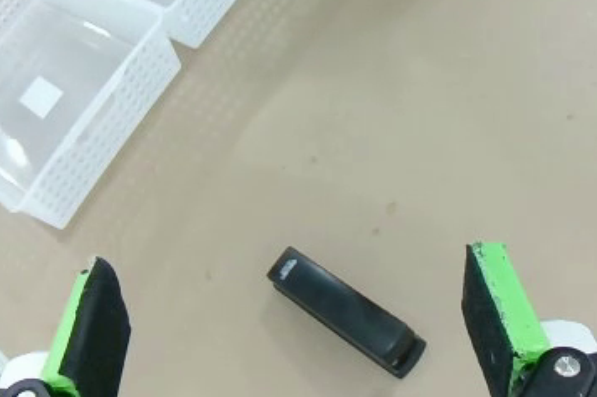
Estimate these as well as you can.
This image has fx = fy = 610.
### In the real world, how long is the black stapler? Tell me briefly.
I'd put the black stapler at 11.9 centimetres.

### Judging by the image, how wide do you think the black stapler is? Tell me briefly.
3.2 centimetres, roughly.

